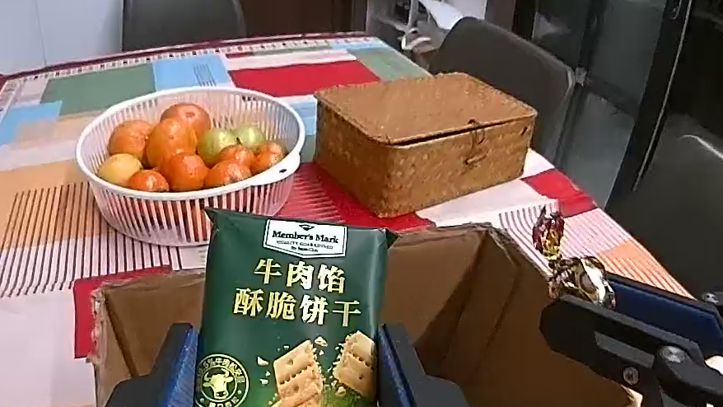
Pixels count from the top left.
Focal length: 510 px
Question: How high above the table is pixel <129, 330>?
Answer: Approx. 4.7in

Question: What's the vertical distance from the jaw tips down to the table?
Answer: Approx. 8.8in

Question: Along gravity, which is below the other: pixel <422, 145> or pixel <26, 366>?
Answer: Pixel <26, 366>

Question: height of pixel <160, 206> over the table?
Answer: Approx. 2.3in

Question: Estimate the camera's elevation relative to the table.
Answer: Approx. 12.9in

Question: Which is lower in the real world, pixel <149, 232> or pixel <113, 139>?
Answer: Pixel <149, 232>

